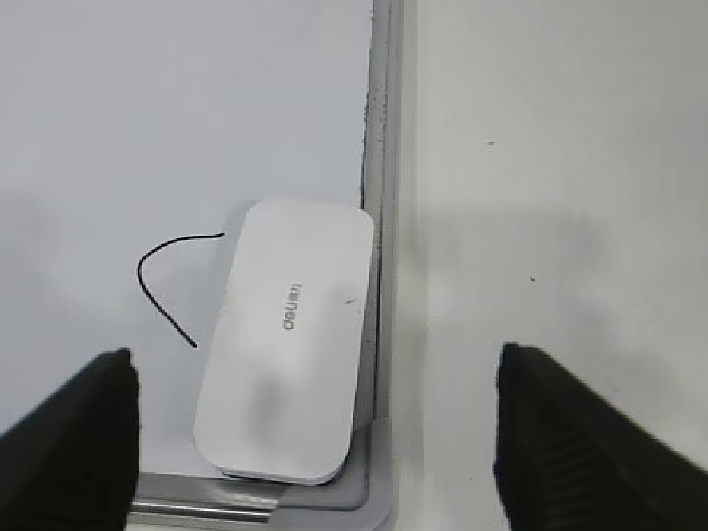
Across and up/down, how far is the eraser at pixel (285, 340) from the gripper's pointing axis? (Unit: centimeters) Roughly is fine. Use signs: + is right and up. [-1, -9]
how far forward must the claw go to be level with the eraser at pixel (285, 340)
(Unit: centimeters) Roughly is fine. 16
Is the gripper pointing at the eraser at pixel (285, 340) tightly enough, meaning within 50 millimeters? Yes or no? No.
